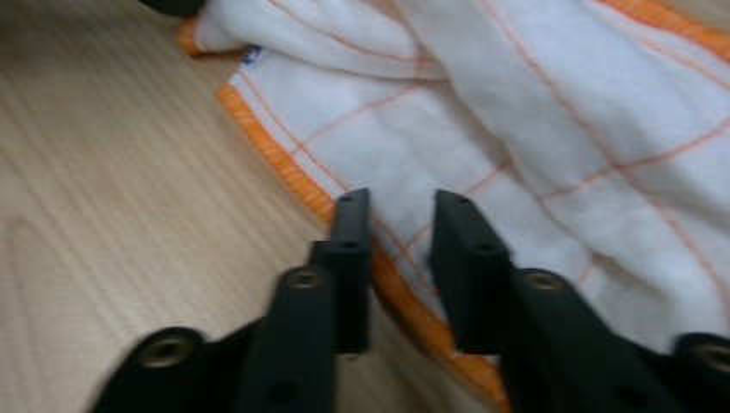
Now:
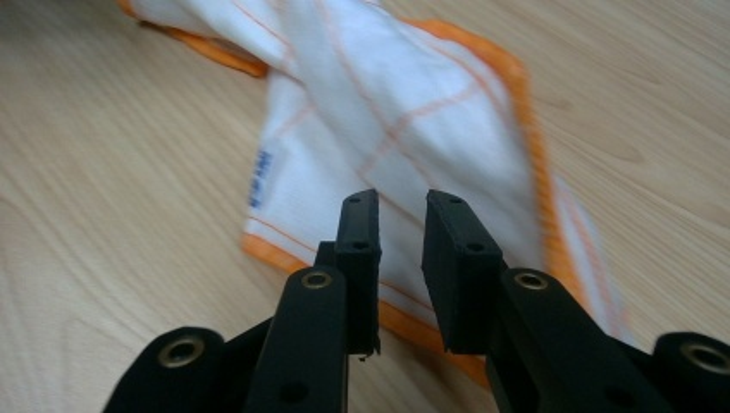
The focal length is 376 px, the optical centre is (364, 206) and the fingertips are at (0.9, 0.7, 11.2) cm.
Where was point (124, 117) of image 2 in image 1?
[171, 125]
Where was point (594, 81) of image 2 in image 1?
out of view
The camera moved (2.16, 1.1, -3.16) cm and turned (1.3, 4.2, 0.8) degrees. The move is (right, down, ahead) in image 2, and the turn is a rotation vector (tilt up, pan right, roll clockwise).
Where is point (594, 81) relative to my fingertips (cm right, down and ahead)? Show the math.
Match in image 1: out of view, so can't triangulate
Depth: about 20.5 cm
Right of the camera: about 12.7 cm
Down from the camera: about -6.9 cm
From the fingertips = (right, down, depth) - fingertips = (12.7, -6.9, 20.5) - (0.9, 0.7, 11.2) = (11.8, -7.6, 9.3) cm
Between the fingers? no
